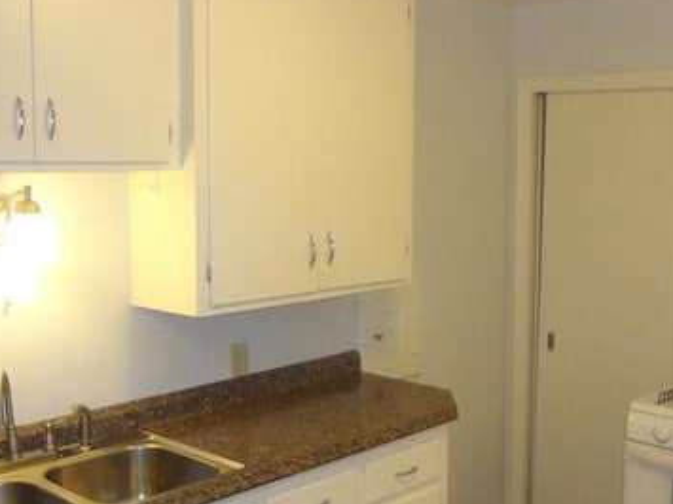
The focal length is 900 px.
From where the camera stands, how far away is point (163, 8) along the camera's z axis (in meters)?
2.46

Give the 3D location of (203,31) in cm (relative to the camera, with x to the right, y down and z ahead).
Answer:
(-36, -60, 248)

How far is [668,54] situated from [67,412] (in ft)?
8.48

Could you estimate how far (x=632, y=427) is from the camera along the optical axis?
2978mm

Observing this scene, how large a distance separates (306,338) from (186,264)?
81 cm

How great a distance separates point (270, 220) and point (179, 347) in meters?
0.54

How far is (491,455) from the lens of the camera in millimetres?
4081

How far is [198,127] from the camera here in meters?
2.50

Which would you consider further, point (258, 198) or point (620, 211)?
point (620, 211)

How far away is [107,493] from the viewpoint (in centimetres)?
261

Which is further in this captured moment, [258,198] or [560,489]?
[560,489]

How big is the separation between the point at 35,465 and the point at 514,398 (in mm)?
2280

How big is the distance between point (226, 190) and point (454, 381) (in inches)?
66.4

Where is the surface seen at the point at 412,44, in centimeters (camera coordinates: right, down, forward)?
(26, -71, 306)

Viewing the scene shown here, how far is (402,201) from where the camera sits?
3.08 metres

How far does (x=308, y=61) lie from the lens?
2732 millimetres

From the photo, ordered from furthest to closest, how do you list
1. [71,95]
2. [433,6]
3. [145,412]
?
[433,6] > [145,412] > [71,95]

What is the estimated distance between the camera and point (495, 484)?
4.12 metres

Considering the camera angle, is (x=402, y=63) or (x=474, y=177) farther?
(x=474, y=177)

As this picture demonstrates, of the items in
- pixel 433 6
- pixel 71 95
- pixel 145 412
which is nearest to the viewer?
pixel 71 95

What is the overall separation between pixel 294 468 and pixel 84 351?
0.72 metres

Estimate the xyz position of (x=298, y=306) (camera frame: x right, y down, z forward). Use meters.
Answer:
(-0.13, 0.19, 3.23)

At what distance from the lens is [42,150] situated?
89.2 inches
